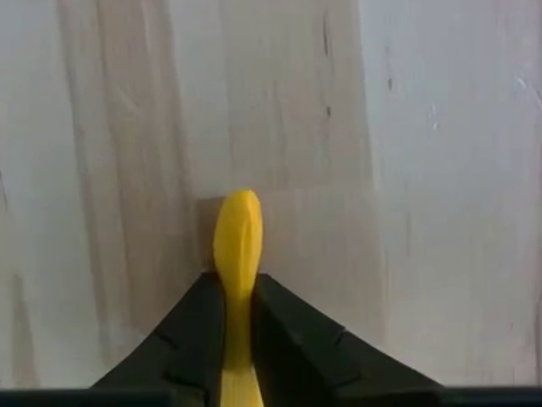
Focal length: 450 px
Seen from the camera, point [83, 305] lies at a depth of 10.5 cm.
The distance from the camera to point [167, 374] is 5.9 cm.
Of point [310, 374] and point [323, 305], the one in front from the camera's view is point [310, 374].
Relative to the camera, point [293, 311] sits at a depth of 8.5 cm.
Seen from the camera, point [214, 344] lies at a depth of 7.0 cm.
